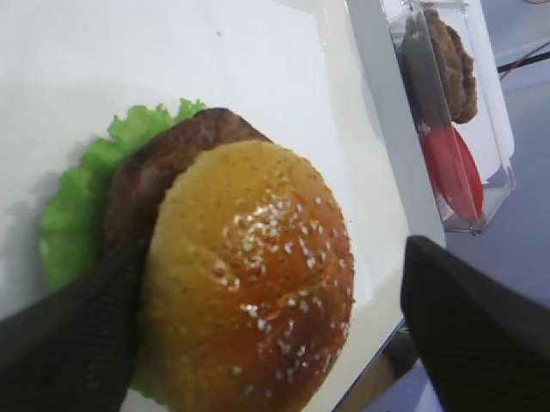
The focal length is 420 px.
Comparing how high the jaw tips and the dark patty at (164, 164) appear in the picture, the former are lower.
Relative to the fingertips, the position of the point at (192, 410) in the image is lower.
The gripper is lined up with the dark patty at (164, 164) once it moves 38 mm left and 26 mm up.
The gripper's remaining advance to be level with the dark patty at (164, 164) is 31 mm.
